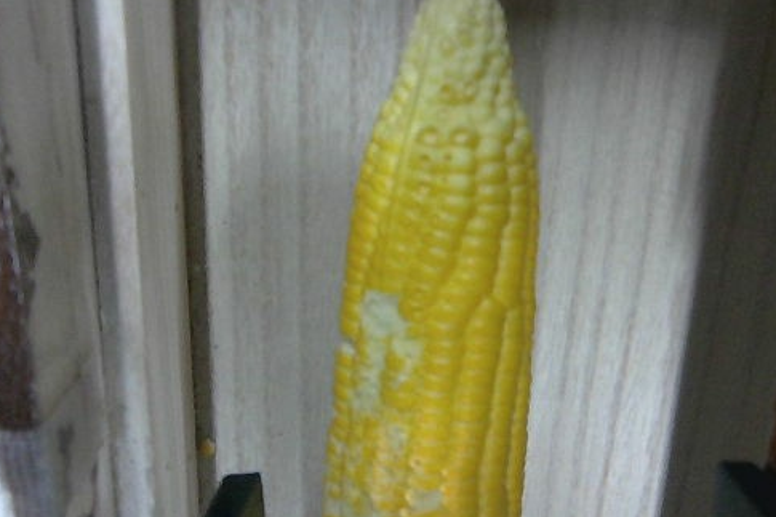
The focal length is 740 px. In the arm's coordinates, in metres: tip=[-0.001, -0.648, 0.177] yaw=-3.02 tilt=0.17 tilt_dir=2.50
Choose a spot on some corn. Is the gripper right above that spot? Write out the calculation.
Corn: pixel (432, 364)
Where the gripper would land: (485, 485)
Error right in the picture ≈ -0.013 m
Error up in the picture ≈ 0.038 m
Picture right, in the arm's axes = (cos(yaw), sin(yaw)) = (cos(-3.02), sin(-3.02)) = (-0.993, -0.121)
Picture up, in the arm's axes = (-sin(yaw), cos(yaw)) = (0.121, -0.993)
Move = error right * picture right + error up * picture up = -0.013 * (-0.993, -0.121) + 0.038 * (0.121, -0.993) = (0.018, -0.036) m
New position = tip + move = (-0.001, -0.648) + (0.018, -0.036) = (0.017, -0.684) m
Distance to move = sqrt(0.018^2 + (-0.036)^2) = 0.040 m
Lined up (within 0.02 m)? 0.040 >= 0.02, so no
